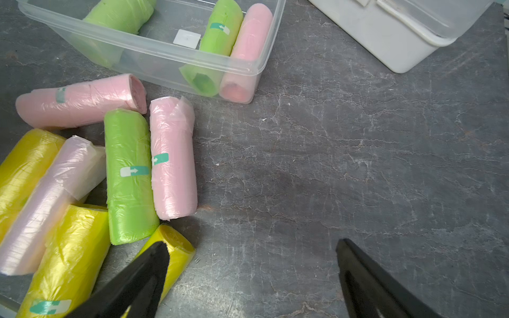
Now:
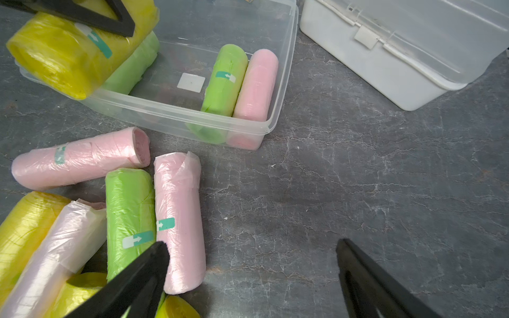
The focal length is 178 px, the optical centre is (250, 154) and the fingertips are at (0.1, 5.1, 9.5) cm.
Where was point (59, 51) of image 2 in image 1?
out of view
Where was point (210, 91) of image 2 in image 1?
[204, 41]
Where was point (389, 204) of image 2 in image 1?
[372, 158]
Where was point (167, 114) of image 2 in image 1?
[162, 53]
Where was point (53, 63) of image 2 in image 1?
out of view
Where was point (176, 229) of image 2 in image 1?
[170, 163]
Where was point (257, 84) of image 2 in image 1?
[250, 36]
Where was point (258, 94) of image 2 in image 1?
[250, 45]
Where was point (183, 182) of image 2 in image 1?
[176, 124]
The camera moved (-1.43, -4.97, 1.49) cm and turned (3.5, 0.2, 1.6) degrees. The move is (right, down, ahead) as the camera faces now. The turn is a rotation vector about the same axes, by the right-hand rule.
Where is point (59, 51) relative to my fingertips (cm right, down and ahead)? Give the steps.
Same point in image 1: out of view, so can't triangulate
Estimated depth ≈ 13.7 cm
Right of the camera ≈ -14.8 cm
Down from the camera ≈ -7.4 cm
From the fingertips = (right, down, depth) − fingertips = (-14.8, -7.4, 13.7) − (0.1, 5.1, 9.5) = (-14.9, -12.5, 4.2) cm
Between the fingers? no
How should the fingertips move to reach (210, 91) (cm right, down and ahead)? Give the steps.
Same point in image 1: (204, 41)
Lens distortion: small, but non-square pixels can throw off triangulation
Estimated depth ≈ 24.5 cm
Right of the camera ≈ -5.5 cm
Down from the camera ≈ -8.1 cm
From the fingertips = (right, down, depth) − fingertips = (-5.5, -8.1, 24.5) − (0.1, 5.1, 9.5) = (-5.6, -13.2, 15.0) cm
Between the fingers? no
